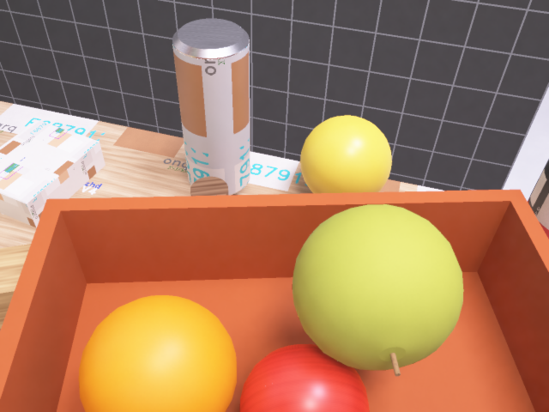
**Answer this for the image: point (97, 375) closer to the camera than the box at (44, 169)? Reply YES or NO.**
YES

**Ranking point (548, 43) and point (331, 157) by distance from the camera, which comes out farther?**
That's point (548, 43).

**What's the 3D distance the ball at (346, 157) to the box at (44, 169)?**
It comes to 23.7 cm.

